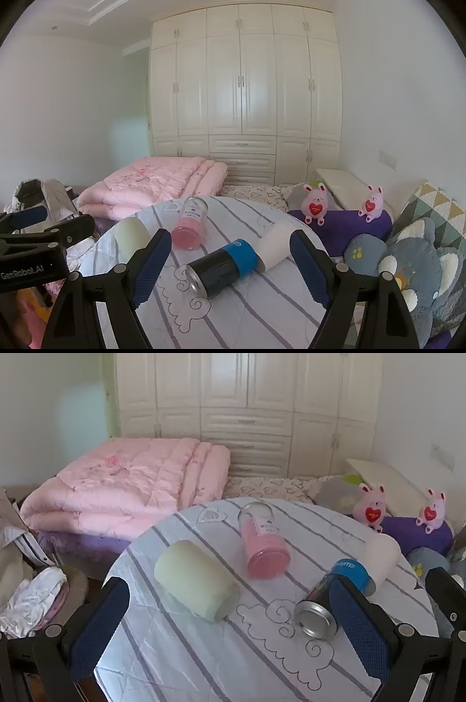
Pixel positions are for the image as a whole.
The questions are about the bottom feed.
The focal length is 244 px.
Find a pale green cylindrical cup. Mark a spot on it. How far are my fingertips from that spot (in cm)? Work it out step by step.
Where the fingertips would meet: at (227, 572), depth ≈ 13.1 cm
Pale green cylindrical cup: at (195, 581), depth ≈ 28.2 cm
Ahead = object depth − fingertip depth = 28.2 − 13.1 = 15.1 cm
Right of the fingertips ≈ -3.9 cm
Down from the fingertips ≈ 5.2 cm
Straight-line distance = √(ahead² + right² + down²) = √(15.1² + (-3.9)² + 5.2²) = 16.4 cm
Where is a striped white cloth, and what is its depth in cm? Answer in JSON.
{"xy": [217, 683], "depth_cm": 21.6}
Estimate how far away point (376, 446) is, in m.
1.780
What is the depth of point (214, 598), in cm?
26.9
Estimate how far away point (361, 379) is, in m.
1.587
